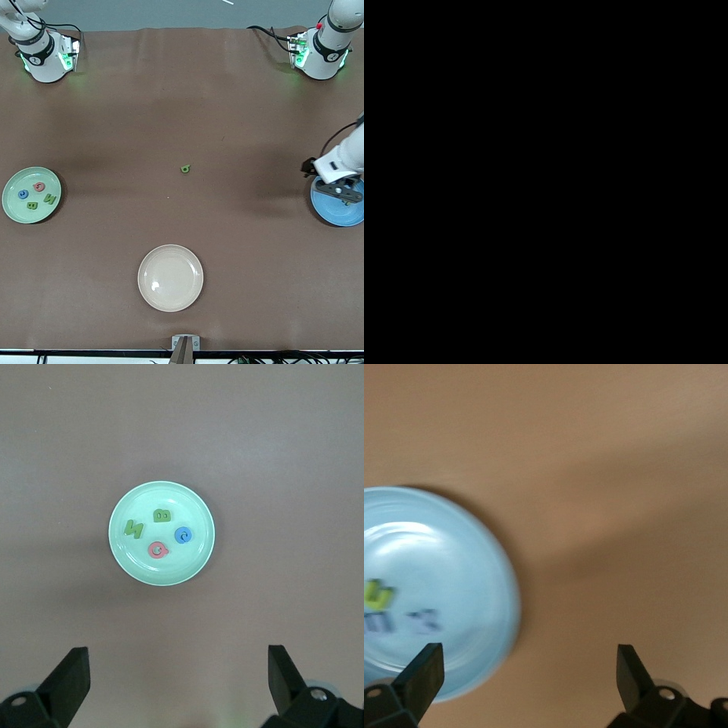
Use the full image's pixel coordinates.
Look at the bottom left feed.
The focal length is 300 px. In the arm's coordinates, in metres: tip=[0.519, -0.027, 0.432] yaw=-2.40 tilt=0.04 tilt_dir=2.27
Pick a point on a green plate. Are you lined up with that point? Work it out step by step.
Green plate: pixel (162, 532)
Spot straight below the gripper: (191, 537)
Offset right in the image ≈ -0.056 m
Offset up in the image ≈ 0.010 m
Image right, in the arm's axes = (cos(yaw), sin(yaw)) = (cos(-2.40), sin(-2.40)) = (-0.737, -0.675)
Image up, in the arm's axes = (-sin(yaw), cos(yaw)) = (0.675, -0.737)
Move = offset right · image right + offset up · image up = -0.056 · (-0.737, -0.675) + 0.010 · (0.675, -0.737) = (0.048, 0.030) m
Target = tip + move = (0.519, -0.027) + (0.048, 0.030) = (0.567, 0.003) m
Length of the move = √(0.048² + 0.030²) = 0.057 m
Lined up (within 0.02 m)? 0.057 ≥ 0.02, so no
